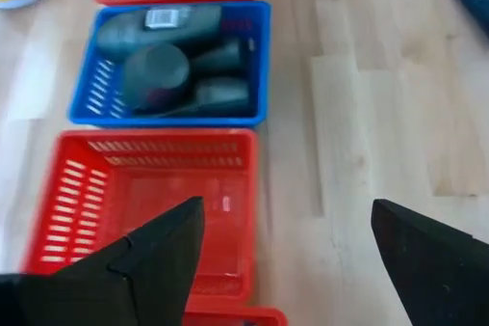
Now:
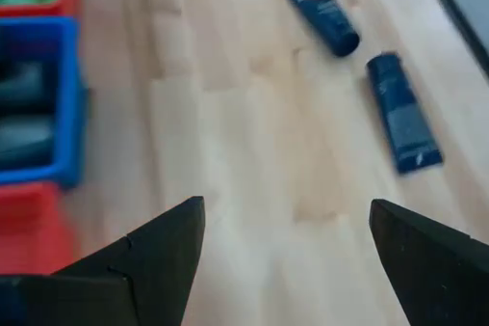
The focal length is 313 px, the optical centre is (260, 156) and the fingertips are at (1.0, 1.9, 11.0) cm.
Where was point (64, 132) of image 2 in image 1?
[262, 95]
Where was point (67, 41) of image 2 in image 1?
[264, 21]
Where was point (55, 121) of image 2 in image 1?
[251, 85]
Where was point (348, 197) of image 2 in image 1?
out of view
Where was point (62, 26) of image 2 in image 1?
[260, 8]
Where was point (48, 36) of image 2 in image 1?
[246, 16]
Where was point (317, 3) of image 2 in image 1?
out of view
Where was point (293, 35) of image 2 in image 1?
[447, 21]
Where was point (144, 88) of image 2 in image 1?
[306, 63]
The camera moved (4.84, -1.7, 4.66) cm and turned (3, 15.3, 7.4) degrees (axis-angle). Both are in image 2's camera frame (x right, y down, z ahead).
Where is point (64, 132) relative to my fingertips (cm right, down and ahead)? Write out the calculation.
In image 1: (262, 95)
Lens distortion: small
Without the rotation = (262, 95) rotated by (-3, -15.3, -7.4) degrees = (170, 116)
Shift in x = 170 − 64 = 106 px
Pixels from centre = 170 − 260 = -90 px
Depth = (focal length × move right − pixels from centre × move ahead) / shift = (313 × 4.84 − (-90) × 4.66) / 106 = (1514.92 − (-419.4)) / 106 = 1934.32 / 106 = 18.2 cm
Right of the camera ≈ -11.6 cm
Down from the camera ≈ -1.4 cm
From the fingertips = (right, down, depth) − fingertips = (-11.6, -1.4, 18.2) − (1.0, 1.9, 11.0) = (-12.6, -3.3, 7.2) cm
If I closed now, would that point be between the fingertips? no
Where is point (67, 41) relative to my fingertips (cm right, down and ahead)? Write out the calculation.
In image 1: (264, 21)
Lens distortion: small
Without the rotation = (264, 21) rotated by (-3, -15.3, -7.4) degrees = (163, 41)
Shift in x = 163 − 67 = 96 px
Pixels from centre = 163 − 260 = -97 px
Depth = (focal length × move right − pixels from centre × move ahead) / shift = (313 × 4.84 − (-97) × 4.66) / 96 = (1514.92 − (-452.02)) / 96 = 1966.94 / 96 = 20.5 cm
Right of the camera ≈ -12.8 cm
Down from the camera ≈ -7.6 cm
From the fingertips = (right, down, depth) − fingertips = (-12.8, -7.6, 20.5) − (1.0, 1.9, 11.0) = (-13.8, -9.5, 9.5) cm
If I closed now, would that point be between the fingertips? no
